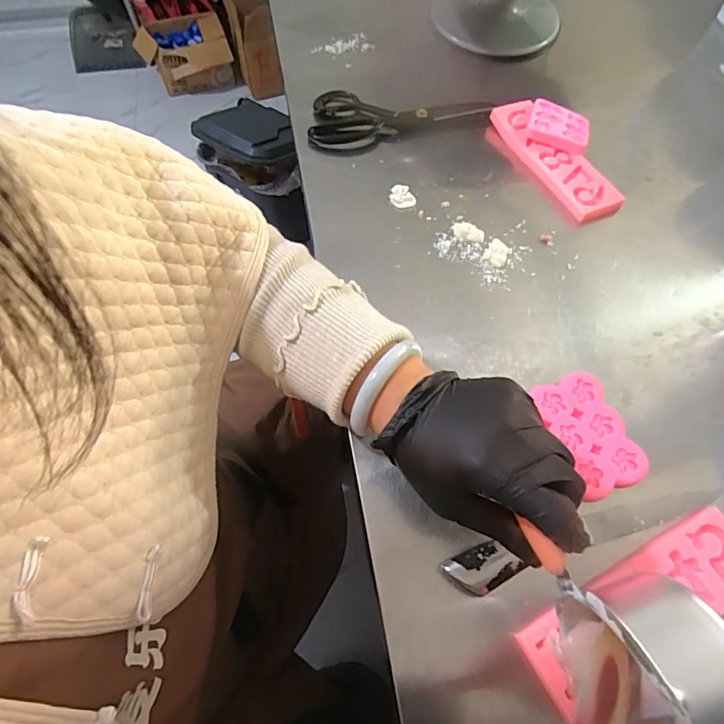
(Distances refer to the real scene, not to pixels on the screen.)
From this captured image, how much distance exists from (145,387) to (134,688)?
0.600 feet

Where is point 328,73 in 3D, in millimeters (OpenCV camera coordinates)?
(-45, -390, 613)

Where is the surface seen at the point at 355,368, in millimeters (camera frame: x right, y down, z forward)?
(-4, 4, 306)

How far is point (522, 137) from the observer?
1.665 ft

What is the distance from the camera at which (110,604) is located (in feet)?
0.85

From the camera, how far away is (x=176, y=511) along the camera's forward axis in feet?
1.01

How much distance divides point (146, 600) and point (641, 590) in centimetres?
28.1

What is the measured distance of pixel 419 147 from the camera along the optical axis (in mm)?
516

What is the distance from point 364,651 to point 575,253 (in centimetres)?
79.8

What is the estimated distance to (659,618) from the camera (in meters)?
0.23

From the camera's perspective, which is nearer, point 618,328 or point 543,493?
point 543,493

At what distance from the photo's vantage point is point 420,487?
0.29 metres

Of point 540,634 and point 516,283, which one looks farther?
point 516,283

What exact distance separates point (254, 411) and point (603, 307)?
1.408ft

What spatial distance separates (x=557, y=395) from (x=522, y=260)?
14.1 centimetres

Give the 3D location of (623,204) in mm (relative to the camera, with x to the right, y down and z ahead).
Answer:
(269, -162, 468)

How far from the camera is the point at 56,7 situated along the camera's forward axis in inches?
67.58

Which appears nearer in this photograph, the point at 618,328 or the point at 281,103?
the point at 618,328

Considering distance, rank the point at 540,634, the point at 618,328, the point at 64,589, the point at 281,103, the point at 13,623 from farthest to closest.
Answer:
the point at 281,103 → the point at 618,328 → the point at 540,634 → the point at 64,589 → the point at 13,623

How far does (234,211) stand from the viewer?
339mm

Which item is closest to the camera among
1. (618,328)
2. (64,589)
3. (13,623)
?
(13,623)

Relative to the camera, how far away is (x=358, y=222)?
1.496 ft

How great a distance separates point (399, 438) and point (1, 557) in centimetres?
21.5
